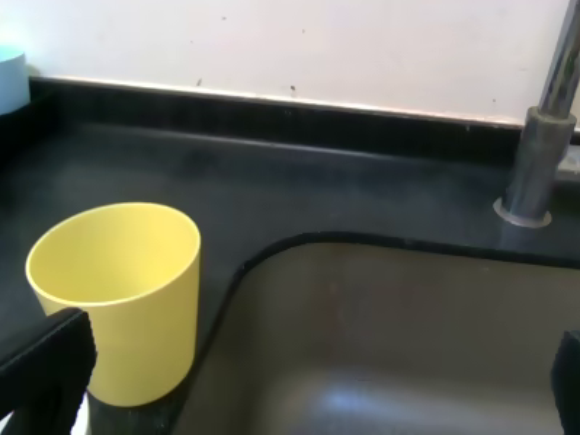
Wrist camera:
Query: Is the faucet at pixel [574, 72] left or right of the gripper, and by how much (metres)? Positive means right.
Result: +0.185
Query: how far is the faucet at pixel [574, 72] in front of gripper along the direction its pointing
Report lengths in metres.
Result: 0.289
